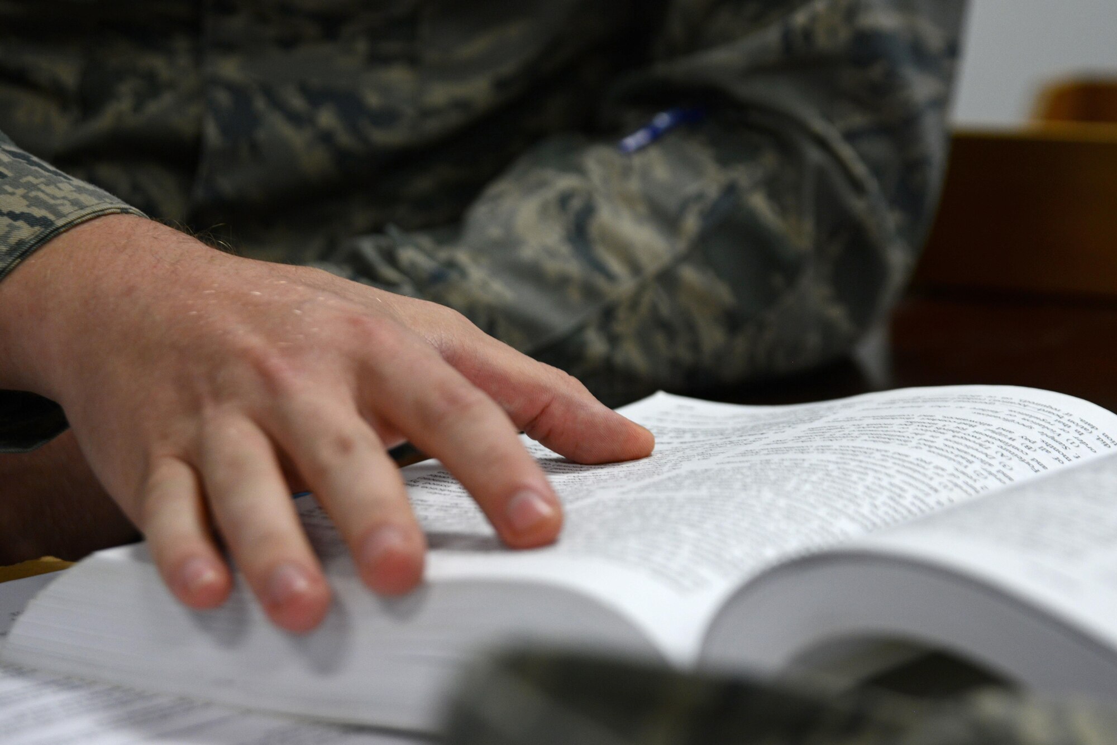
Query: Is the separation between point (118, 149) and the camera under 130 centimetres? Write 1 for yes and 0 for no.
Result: 1
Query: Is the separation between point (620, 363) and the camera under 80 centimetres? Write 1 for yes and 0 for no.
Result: 1
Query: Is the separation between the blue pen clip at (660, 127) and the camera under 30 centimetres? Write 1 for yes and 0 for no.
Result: 0
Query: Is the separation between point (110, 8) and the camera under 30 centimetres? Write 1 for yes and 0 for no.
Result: 0
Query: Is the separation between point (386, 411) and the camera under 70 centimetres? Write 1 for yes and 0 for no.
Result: 1
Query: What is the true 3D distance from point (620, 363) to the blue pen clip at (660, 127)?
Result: 119 millimetres
